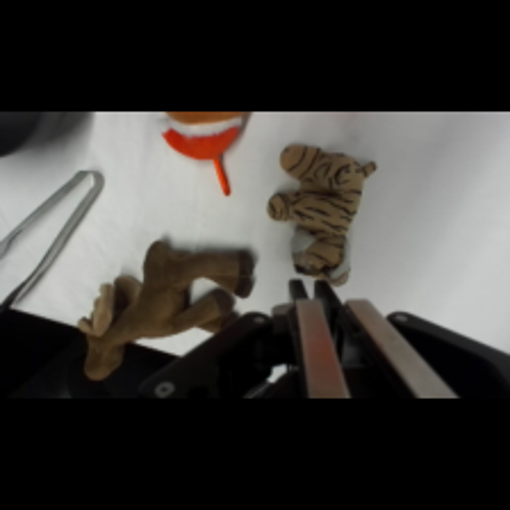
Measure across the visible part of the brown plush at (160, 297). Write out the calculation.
Real size ≈ 20.8 cm
Endpoints: (82, 330), (250, 260)
Apparent size = √((250 − 82)² + (330 − 260)²) = 182 px
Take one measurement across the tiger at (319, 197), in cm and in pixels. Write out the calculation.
Real size ≈ 11.9 cm
Endpoints: (300, 272), (331, 153)
Apparent size = √((331 − 300)² + (272 − 153)²) = 123 px
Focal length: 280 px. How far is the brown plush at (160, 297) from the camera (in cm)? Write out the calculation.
Depth = focal length × real size ÷ apparent size = 280 × 20.8 ÷ 182 = 32.0 cm
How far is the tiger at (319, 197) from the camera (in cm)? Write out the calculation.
Depth = focal length × real size ÷ apparent size = 280 × 11.9 ÷ 123 = 27.1 cm
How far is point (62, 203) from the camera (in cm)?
32.6
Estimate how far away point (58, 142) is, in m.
0.30
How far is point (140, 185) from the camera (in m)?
0.31
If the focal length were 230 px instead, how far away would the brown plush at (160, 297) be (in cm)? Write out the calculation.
Depth = focal length × real size ÷ apparent size = 230 × 20.8 ÷ 182 = 26.3 cm
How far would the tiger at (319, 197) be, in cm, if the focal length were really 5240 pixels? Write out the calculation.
Depth = focal length × real size ÷ apparent size = 5240 × 11.9 ÷ 123 = 507.0 cm
